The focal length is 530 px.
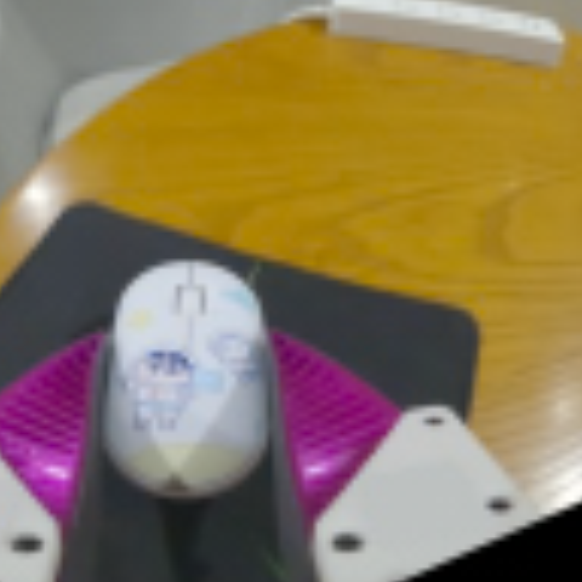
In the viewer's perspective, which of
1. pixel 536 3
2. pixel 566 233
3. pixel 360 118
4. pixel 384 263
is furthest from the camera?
pixel 536 3

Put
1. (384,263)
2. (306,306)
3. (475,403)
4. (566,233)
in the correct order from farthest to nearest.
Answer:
(566,233)
(384,263)
(306,306)
(475,403)

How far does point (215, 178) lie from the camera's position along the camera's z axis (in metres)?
0.323

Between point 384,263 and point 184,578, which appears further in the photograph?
point 384,263

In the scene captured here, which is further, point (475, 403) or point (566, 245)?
point (566, 245)

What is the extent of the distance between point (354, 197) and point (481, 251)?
3.39 inches

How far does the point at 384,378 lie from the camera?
252 millimetres

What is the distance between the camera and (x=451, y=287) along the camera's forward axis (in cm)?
28.9

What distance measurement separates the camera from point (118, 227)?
11.42 inches

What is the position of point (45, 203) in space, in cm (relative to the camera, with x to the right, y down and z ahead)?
(-15.0, -4.9, 29.8)

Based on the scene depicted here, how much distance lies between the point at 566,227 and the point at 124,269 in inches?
10.92

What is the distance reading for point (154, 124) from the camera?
1.144ft

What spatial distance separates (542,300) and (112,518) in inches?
9.69

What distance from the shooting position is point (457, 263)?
0.978ft

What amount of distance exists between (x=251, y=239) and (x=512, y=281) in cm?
15.5

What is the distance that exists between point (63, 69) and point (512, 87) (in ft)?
2.533

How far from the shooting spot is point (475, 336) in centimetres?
26.9

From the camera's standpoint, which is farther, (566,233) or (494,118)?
(494,118)

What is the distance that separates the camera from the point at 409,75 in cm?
40.9

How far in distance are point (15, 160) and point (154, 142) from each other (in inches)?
15.79

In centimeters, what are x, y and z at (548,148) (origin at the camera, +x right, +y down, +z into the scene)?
(20.2, -9.3, 36.5)

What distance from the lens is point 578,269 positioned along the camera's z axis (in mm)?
300

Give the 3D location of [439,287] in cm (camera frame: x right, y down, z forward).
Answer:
(8.2, 0.2, 28.7)
